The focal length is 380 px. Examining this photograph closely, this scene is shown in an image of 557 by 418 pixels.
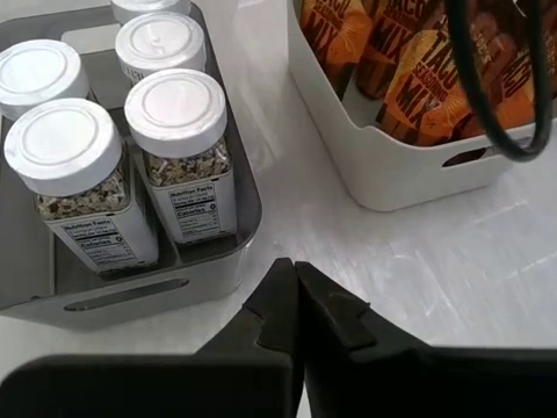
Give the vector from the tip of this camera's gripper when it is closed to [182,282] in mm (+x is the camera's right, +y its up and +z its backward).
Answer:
(-52, -17, -74)

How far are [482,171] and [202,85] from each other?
18.6 cm

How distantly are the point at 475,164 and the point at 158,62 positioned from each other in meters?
0.191

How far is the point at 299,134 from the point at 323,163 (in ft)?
0.110

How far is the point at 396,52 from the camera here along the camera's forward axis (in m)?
0.282

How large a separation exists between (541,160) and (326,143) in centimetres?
17.3

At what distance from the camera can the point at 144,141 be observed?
0.524 ft

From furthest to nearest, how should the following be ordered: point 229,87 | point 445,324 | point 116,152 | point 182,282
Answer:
point 229,87 > point 445,324 > point 182,282 > point 116,152

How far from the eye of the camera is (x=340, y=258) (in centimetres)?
25.7

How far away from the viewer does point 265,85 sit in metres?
0.338

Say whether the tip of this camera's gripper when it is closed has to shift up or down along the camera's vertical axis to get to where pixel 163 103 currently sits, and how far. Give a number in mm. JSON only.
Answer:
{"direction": "up", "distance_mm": 66}

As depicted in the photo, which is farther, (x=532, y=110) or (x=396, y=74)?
(x=396, y=74)

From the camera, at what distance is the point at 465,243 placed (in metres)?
0.268

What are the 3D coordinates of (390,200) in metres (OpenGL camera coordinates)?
(0.074, 0.006, -0.253)

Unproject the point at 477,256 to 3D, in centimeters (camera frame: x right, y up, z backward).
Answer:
(13.6, -3.2, -26.4)

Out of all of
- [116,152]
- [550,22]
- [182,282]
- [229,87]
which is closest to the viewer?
[116,152]

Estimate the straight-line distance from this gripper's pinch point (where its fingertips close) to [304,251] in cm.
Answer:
14.9

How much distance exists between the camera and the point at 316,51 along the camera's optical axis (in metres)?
0.292

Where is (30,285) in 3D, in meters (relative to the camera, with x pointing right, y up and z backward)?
(-0.141, -0.043, -0.205)

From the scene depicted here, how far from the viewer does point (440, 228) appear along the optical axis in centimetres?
27.3

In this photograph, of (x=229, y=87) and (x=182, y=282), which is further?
(x=229, y=87)

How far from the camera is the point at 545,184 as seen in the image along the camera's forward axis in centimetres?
29.9

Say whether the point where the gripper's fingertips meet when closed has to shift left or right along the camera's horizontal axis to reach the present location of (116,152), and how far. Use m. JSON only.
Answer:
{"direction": "left", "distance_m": 0.076}

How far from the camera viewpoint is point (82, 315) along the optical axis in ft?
0.607

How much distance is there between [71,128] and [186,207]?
0.220 ft

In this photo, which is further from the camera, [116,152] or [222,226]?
[222,226]

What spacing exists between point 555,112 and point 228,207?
216mm
